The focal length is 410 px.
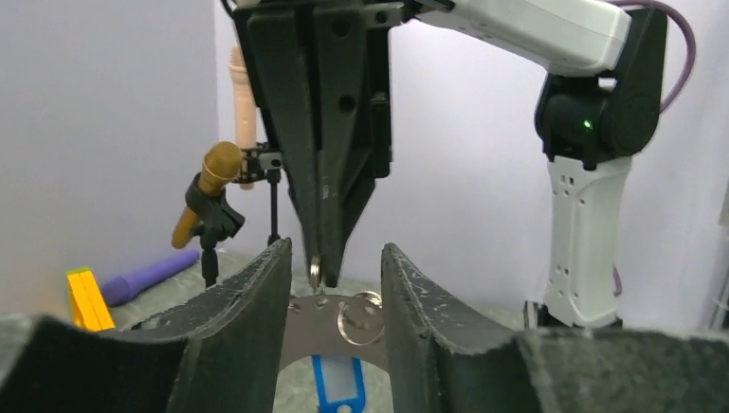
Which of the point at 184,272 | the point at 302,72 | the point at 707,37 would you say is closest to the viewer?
the point at 302,72

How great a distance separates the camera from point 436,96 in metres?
0.760

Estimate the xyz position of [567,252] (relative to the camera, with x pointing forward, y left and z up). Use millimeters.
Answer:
(441, -216, -49)

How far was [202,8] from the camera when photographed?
2.724 feet

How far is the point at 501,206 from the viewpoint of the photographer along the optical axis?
0.775m

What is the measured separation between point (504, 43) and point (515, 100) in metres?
0.410

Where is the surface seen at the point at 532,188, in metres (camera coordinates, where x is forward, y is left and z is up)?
(0.750, -0.304, 0.032)

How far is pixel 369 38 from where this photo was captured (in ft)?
0.687

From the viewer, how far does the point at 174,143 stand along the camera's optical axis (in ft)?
2.683

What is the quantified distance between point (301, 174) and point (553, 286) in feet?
1.285

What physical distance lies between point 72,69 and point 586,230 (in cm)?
73.2

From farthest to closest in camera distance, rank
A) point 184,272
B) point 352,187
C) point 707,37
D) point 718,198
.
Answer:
point 184,272, point 718,198, point 707,37, point 352,187

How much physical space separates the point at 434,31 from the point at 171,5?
499mm

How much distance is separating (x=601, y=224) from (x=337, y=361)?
0.354 meters

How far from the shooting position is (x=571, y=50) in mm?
343

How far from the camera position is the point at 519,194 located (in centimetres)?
75.9

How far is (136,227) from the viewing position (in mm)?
758

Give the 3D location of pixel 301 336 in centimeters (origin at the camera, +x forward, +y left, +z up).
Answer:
(17.7, 2.7, -5.6)

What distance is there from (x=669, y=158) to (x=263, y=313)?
2.553 ft

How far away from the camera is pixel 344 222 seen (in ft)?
0.679

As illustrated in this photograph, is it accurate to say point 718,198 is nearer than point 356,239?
Yes

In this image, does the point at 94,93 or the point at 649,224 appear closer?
the point at 94,93
